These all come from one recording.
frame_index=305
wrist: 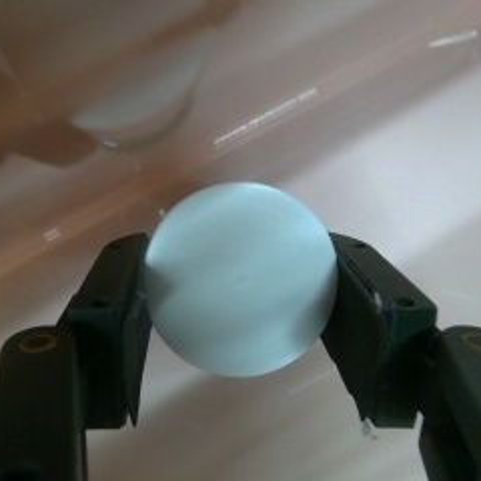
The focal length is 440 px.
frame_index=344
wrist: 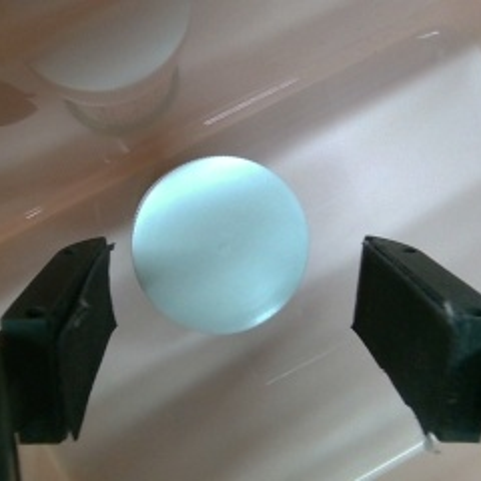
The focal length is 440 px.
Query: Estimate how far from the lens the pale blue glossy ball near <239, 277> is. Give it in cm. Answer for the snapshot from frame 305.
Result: 8.8
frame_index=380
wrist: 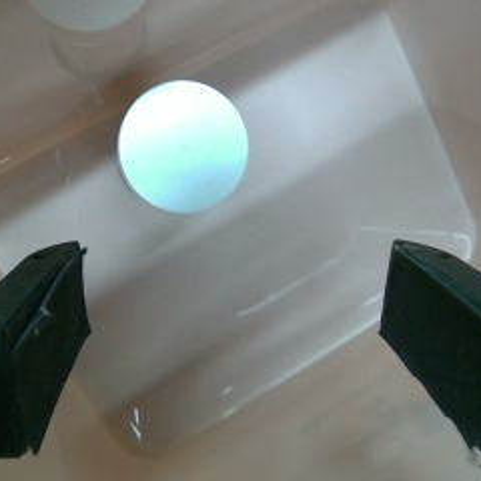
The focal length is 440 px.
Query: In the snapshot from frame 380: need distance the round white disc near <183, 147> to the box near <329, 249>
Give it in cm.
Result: 10.4
